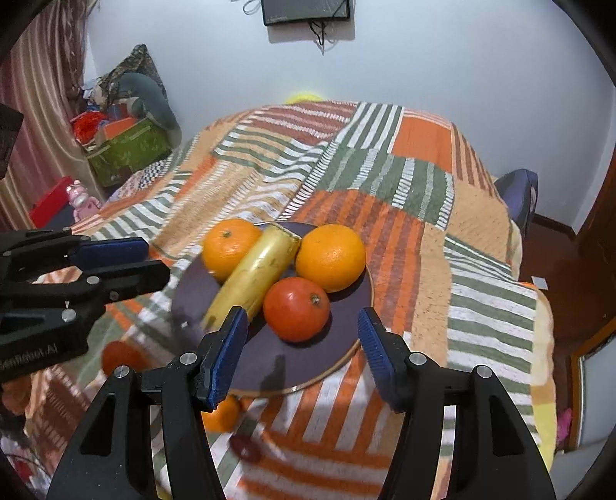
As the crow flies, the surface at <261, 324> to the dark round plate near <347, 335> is 0.075 m.
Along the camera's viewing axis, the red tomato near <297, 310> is 0.160 m out.
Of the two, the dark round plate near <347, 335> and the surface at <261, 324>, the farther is the surface at <261, 324>.
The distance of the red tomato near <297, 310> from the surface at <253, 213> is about 0.171 m.
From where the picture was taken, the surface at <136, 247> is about 0.130 m away.
